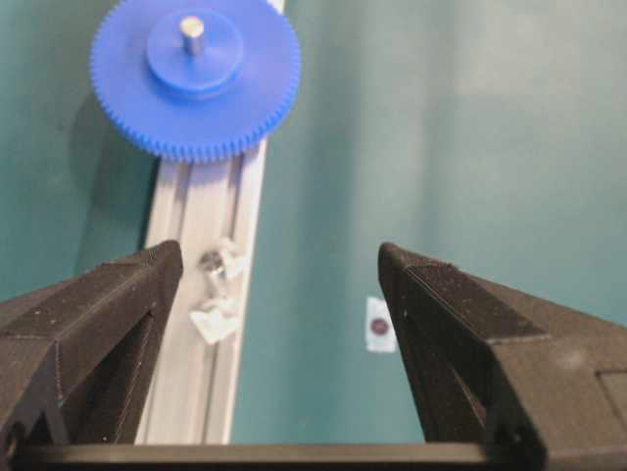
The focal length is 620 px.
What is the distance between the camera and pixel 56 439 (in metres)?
0.10

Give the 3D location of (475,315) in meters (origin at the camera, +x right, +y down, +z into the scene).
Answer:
(0.030, 0.014, 0.107)

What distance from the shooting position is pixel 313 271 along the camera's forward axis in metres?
0.38

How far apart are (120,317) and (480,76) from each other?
368 millimetres

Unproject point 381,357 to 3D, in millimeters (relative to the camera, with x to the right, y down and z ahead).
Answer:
(46, 74, 364)

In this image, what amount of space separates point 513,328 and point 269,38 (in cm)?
29.7

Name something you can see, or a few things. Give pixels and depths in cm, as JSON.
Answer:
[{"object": "grey shaft", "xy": [193, 29], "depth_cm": 32.7}]

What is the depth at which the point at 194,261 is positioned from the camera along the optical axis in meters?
0.35

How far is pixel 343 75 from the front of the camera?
0.42 metres

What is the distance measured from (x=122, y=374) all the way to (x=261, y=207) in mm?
259

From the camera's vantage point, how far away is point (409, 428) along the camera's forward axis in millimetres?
352

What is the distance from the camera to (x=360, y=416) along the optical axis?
1.153 feet

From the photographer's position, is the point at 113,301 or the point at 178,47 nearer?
the point at 113,301

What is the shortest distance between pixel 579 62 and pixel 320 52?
0.595 ft

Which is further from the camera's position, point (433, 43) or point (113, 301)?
point (433, 43)

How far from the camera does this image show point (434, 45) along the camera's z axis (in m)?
0.43

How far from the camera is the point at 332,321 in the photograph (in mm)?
369
